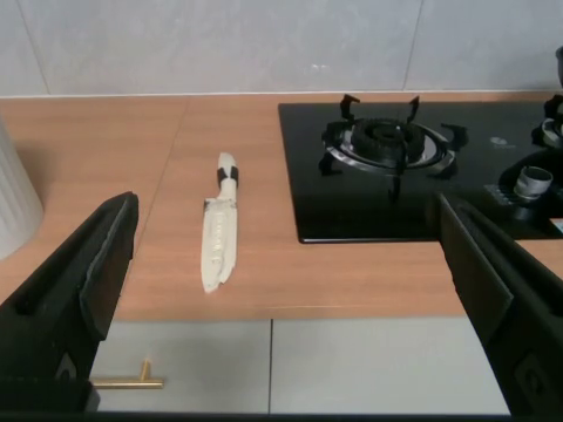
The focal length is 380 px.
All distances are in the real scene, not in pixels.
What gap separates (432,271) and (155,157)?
417 mm

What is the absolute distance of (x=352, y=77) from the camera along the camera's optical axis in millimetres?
876

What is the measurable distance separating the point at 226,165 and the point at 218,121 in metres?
0.175

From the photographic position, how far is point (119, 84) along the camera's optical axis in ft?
2.715

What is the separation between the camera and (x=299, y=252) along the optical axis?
44.2 centimetres

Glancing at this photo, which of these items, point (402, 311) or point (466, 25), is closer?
point (402, 311)

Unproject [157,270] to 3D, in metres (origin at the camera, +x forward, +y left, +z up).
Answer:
(0.409, 0.135, -0.064)

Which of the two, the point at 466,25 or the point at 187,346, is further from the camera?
the point at 466,25

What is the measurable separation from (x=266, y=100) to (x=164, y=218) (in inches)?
14.97

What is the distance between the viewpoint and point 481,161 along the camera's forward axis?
0.603 meters

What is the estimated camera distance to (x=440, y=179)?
560 millimetres

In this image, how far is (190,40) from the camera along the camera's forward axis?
787 millimetres

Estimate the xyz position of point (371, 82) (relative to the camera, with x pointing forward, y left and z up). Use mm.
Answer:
(893, -205, 296)

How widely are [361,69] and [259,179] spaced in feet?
1.554

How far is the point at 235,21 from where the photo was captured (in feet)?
2.533

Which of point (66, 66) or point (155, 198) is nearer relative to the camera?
point (155, 198)

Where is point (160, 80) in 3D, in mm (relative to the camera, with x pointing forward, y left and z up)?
(828, 268, 290)

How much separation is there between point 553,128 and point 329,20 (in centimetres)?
45.5

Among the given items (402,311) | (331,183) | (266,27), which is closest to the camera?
(402,311)

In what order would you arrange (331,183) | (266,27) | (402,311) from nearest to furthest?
(402,311) → (331,183) → (266,27)

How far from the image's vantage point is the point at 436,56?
2.858ft

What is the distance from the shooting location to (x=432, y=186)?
0.545 m

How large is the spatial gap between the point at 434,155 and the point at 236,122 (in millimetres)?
332
